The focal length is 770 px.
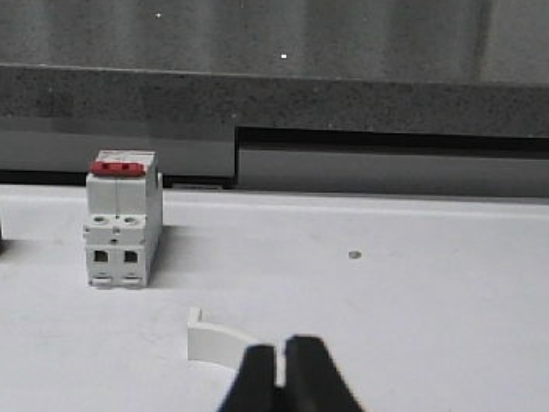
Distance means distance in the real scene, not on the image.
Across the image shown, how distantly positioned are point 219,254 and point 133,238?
74 millimetres

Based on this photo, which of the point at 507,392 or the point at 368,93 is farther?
the point at 368,93

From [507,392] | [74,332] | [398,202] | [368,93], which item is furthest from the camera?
[398,202]

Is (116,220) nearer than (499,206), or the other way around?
(116,220)

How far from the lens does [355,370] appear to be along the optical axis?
409mm

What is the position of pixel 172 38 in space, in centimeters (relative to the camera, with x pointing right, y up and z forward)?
(-8.1, 13.3, 61.1)

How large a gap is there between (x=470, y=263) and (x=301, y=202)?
136 millimetres

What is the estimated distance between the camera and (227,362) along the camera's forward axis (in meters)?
0.41

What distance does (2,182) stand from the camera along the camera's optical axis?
1.973 ft

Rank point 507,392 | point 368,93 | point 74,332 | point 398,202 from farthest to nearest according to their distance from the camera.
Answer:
1. point 398,202
2. point 368,93
3. point 74,332
4. point 507,392

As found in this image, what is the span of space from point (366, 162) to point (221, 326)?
22.3cm

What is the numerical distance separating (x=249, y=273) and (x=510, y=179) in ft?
0.75

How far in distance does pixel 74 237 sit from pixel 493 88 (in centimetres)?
30.5

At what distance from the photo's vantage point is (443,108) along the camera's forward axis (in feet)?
1.77

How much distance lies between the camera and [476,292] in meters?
0.48

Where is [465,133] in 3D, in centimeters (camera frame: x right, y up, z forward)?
(13.7, 5.2, 55.0)

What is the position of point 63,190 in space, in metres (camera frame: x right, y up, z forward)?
(-0.160, 0.012, 0.585)

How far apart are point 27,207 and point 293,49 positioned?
231 mm

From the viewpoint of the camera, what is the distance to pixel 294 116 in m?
0.55

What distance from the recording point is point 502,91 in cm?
53.3

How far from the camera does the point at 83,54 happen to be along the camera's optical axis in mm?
562

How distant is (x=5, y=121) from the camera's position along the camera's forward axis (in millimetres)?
571

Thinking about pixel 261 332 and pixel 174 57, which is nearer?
pixel 261 332
